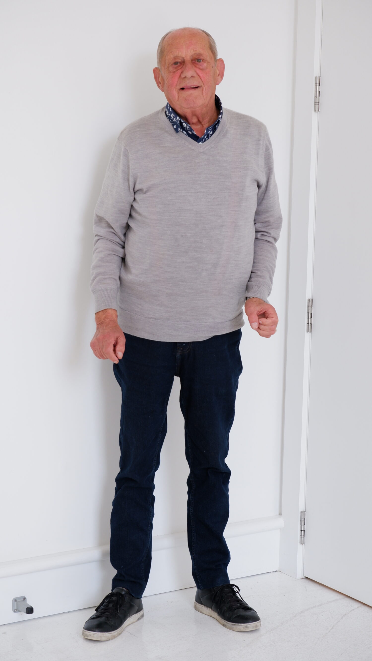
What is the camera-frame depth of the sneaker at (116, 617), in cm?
384.9
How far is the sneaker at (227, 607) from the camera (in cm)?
393.6
